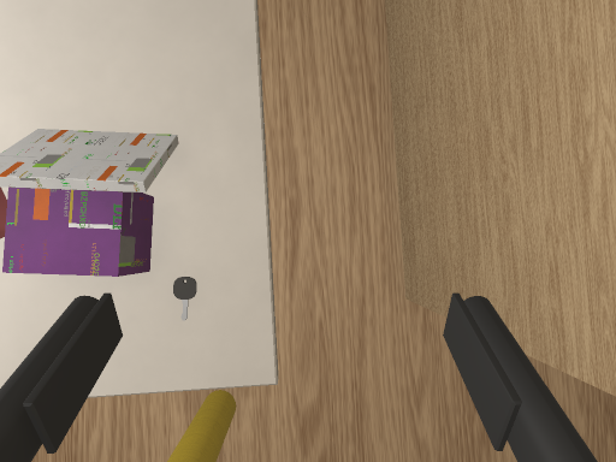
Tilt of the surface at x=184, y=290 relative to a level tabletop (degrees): 0
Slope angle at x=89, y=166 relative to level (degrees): 52
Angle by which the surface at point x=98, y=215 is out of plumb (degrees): 90
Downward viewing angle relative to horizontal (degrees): 87
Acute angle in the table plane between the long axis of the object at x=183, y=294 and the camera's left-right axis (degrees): 89
